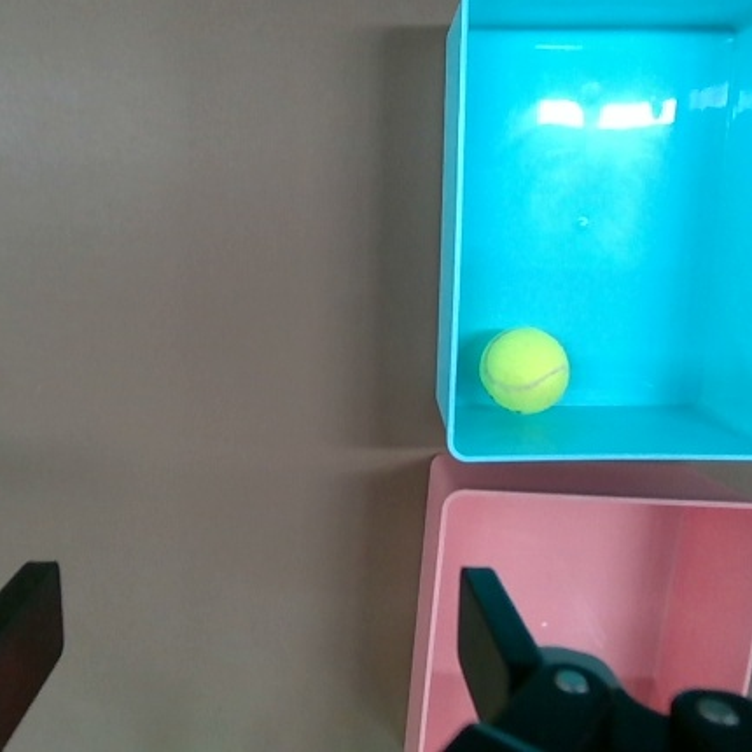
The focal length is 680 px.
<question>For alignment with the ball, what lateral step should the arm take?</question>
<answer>It comes to 16.7 cm right.</answer>
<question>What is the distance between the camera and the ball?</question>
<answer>48.1 cm or so.</answer>
